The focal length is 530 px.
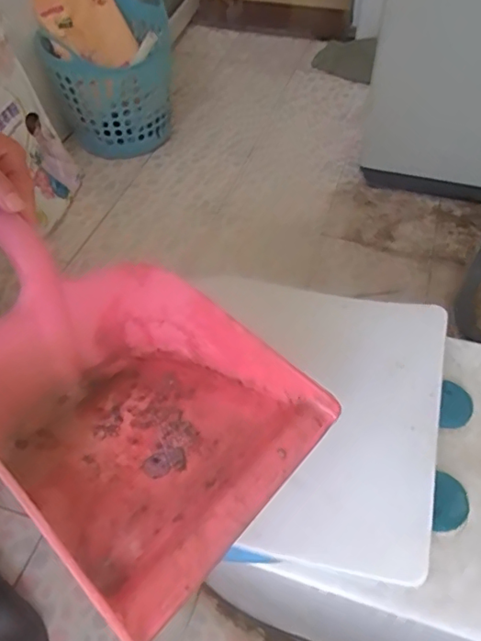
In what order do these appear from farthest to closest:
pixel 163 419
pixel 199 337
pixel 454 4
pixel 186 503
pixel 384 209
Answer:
pixel 384 209 > pixel 454 4 > pixel 199 337 > pixel 163 419 > pixel 186 503

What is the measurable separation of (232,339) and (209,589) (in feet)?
1.998

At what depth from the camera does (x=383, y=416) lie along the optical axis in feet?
2.023

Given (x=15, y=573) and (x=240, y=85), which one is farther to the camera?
(x=240, y=85)

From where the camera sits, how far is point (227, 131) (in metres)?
1.808

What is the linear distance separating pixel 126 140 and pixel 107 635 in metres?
1.328

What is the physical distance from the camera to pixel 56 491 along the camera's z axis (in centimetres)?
39.4

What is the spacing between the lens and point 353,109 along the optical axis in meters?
1.877

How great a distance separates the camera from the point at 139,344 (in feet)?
1.674

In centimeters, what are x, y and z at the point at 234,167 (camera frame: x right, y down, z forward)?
(-1.8, -48.0, 167.4)

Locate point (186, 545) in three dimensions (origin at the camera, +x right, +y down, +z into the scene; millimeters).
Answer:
(-36, 150, 357)

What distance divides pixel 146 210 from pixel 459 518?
1249mm

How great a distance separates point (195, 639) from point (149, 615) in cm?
62.8

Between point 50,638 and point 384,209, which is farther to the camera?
point 384,209

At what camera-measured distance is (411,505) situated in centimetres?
53.9

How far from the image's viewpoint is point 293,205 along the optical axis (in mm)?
1606

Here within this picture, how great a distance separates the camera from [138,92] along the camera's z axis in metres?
1.570

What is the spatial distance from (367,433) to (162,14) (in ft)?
5.037

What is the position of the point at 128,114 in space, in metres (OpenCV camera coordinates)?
(-0.329, -0.609, 1.585)

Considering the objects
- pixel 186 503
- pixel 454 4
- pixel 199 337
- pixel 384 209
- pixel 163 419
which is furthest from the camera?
pixel 384 209

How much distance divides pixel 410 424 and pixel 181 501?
312mm

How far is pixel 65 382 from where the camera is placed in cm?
46.3
